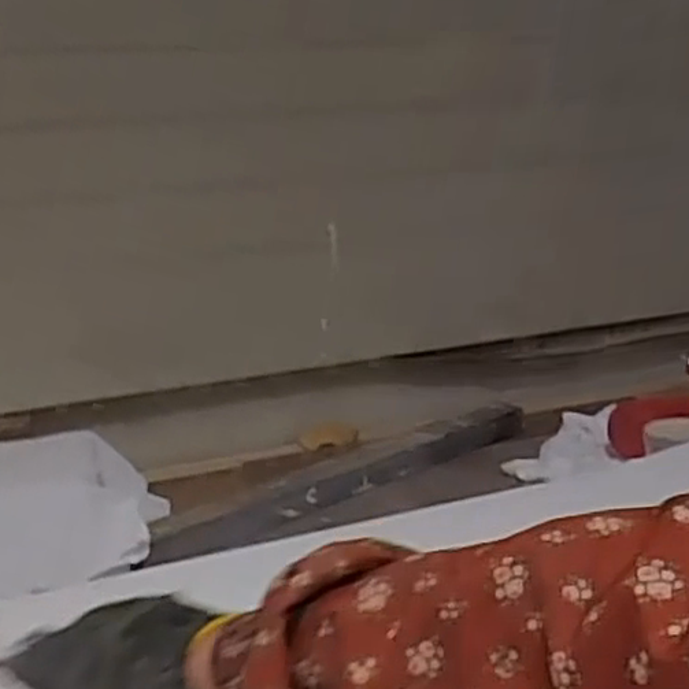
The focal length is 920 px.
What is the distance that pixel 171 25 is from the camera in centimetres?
114.8

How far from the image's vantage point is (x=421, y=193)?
134.4 centimetres

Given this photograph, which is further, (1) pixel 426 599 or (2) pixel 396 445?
(2) pixel 396 445

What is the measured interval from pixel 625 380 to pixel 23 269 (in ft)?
3.258

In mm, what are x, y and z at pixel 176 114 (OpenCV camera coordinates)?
(-251, -343, 1363)

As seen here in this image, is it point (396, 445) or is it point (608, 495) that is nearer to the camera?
point (608, 495)

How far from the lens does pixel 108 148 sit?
132.9 centimetres

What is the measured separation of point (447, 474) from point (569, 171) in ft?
1.852

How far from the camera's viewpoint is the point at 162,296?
4.794ft

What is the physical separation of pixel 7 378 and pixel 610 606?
1.396 m

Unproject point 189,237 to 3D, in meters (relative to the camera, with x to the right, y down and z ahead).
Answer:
(-0.229, -0.158, 1.354)

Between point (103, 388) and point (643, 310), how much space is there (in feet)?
3.358

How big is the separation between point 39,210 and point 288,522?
620 millimetres

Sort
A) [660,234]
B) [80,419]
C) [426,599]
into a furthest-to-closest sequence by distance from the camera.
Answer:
[660,234], [80,419], [426,599]

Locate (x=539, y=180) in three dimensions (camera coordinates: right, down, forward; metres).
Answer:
(0.305, -0.258, 1.447)

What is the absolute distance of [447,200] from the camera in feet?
4.497

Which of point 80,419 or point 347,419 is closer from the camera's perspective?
point 80,419

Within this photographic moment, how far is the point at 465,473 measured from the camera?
1216mm

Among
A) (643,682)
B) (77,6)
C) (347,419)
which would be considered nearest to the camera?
(643,682)

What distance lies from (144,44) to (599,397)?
910mm

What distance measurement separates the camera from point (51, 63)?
130.3cm

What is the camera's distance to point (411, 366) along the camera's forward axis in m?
1.451

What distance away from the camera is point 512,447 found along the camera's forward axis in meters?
1.284
